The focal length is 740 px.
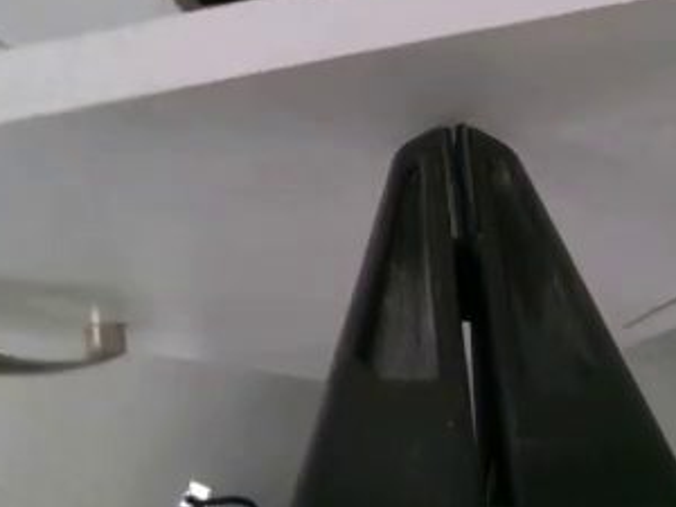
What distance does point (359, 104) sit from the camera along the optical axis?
12.5 cm

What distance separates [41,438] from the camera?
1066 mm

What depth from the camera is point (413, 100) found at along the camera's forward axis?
124 mm

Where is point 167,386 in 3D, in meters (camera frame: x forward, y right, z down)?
(1.041, -0.227, 0.177)

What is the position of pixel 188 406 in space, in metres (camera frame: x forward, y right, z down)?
(1.029, -0.197, 0.203)

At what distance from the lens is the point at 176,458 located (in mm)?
1021

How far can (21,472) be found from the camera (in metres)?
1.064

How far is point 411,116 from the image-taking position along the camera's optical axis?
0.425 feet

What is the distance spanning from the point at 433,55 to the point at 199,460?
0.971m

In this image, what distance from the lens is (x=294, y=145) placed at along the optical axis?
0.465ft

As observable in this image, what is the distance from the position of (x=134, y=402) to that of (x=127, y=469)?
0.285 feet

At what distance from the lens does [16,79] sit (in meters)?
0.125

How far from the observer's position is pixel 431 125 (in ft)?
0.436

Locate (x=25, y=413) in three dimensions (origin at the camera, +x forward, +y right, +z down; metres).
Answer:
(1.078, -0.427, 0.218)
